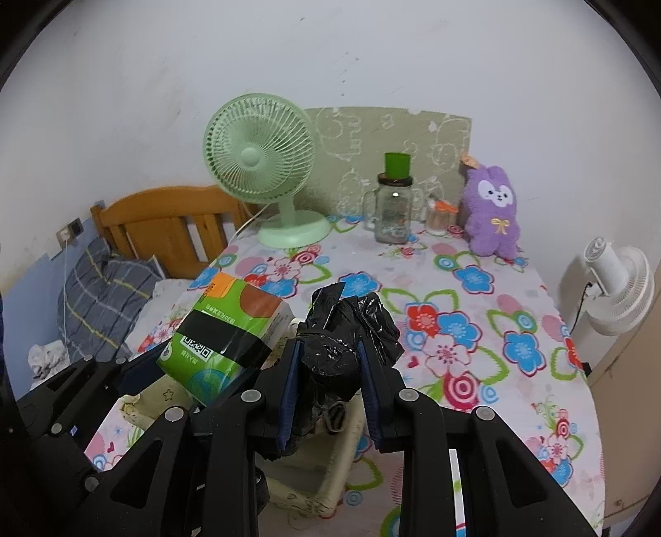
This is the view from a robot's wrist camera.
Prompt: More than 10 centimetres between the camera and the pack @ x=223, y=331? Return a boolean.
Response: true

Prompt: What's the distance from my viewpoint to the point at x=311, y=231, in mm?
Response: The point at x=311, y=231 sits about 551 millimetres away.

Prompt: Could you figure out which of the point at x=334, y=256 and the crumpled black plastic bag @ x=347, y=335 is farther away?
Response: The farther one is the point at x=334, y=256.

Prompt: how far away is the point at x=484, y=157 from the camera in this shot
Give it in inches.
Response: I'd say 18.8 inches.

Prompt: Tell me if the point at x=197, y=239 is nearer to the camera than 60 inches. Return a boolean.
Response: true

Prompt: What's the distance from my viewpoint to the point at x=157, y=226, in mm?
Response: Roughly 789 millimetres.

